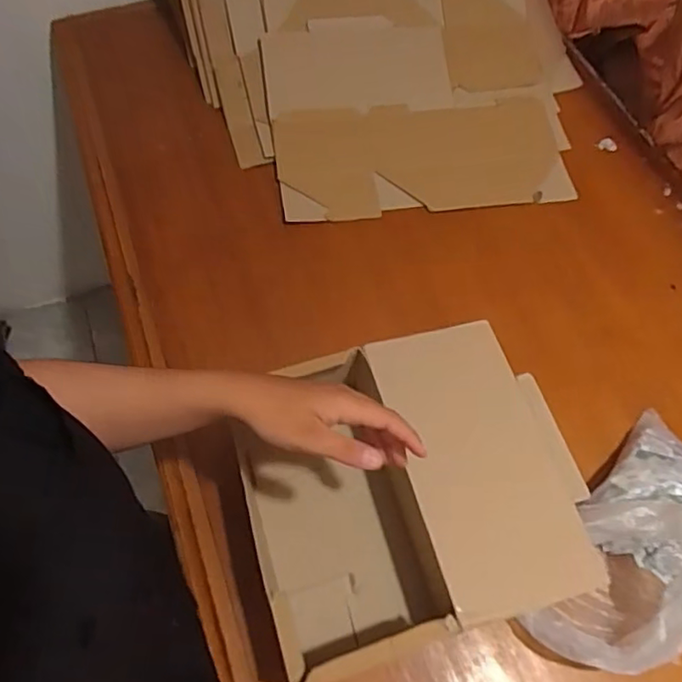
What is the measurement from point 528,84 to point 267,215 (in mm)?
449

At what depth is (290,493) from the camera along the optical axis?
0.614 meters

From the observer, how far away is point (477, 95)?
89.5 centimetres

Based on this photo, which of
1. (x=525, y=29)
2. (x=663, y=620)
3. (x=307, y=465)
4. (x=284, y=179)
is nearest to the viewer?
(x=663, y=620)

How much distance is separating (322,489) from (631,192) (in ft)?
1.959

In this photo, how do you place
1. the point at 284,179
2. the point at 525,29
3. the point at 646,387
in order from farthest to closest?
the point at 525,29, the point at 284,179, the point at 646,387

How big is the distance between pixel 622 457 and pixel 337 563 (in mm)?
311

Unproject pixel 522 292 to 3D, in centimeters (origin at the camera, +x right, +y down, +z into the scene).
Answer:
(22.5, -6.0, 73.8)

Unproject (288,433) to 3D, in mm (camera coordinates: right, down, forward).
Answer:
(-37, 65, 418)

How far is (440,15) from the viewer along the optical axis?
0.928m

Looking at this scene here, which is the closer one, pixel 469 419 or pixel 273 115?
pixel 469 419

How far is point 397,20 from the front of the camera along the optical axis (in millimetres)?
900

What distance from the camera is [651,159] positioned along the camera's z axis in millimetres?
866

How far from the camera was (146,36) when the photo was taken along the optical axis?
100.7 centimetres

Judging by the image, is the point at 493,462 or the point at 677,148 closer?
the point at 493,462

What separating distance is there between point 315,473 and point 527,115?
61.8 centimetres

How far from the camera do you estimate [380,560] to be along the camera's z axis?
587 millimetres

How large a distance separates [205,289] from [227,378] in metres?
0.382

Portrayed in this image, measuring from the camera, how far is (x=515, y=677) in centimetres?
53.9

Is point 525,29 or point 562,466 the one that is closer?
point 562,466

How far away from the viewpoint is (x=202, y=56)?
0.908 metres

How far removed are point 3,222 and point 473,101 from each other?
36.45 inches

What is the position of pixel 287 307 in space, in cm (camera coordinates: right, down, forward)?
(-6.9, -4.4, 76.8)
